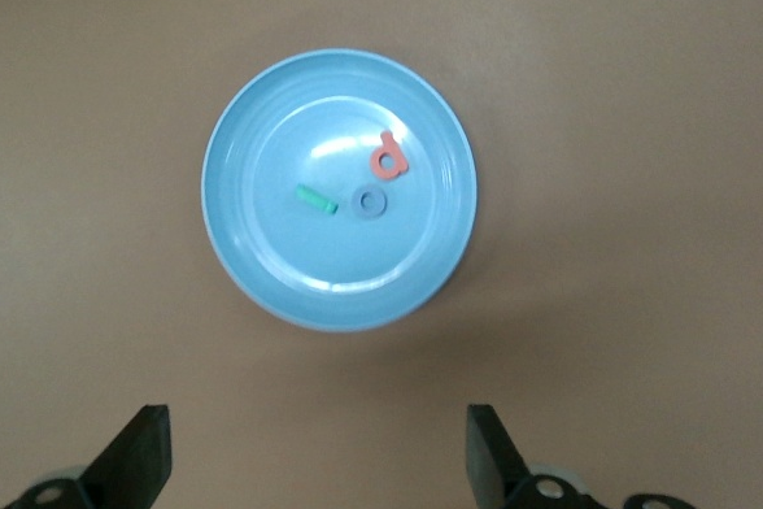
If the end effector wanted to touch the blue plate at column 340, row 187, how should it shift along each of its own axes?
A. 0.1 inches right; 2.8 inches up; 8.5 inches forward
B. 0.1 inches right; 2.8 inches down; 8.5 inches forward
Answer: A.
